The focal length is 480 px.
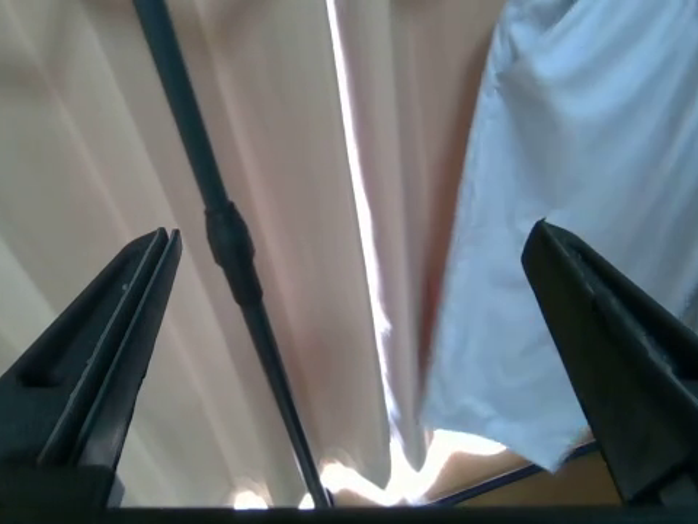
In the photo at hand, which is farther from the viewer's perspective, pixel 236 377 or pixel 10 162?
pixel 236 377

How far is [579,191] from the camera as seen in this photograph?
0.47 meters

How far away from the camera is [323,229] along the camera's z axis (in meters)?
0.59

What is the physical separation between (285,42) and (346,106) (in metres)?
0.09

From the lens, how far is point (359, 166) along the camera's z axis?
53.5 centimetres

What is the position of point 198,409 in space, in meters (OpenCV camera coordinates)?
(-0.243, 0.238, 0.748)

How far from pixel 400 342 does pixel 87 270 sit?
446 mm

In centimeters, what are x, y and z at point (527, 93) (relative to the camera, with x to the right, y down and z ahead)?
(15.9, -15.1, 43.5)

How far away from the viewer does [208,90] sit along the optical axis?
1.601 ft

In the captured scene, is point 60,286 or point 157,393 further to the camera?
point 157,393

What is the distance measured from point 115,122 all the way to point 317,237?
0.27 metres

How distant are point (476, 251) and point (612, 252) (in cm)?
15.1

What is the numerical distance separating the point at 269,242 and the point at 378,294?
169 mm

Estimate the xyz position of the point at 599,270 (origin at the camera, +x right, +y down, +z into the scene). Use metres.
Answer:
(0.059, 0.002, 0.115)

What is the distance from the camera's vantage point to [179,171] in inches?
19.74

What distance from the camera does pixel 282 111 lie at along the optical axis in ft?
1.63

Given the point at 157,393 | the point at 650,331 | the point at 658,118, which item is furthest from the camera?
the point at 157,393

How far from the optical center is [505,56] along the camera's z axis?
0.42 m

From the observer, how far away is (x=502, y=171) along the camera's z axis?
49.6 cm

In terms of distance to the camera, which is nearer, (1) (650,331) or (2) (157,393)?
(1) (650,331)

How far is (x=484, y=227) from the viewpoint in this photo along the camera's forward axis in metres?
0.56

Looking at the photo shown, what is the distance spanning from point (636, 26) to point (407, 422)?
2.321 feet

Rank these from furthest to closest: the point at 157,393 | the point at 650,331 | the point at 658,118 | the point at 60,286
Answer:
the point at 157,393 → the point at 60,286 → the point at 658,118 → the point at 650,331
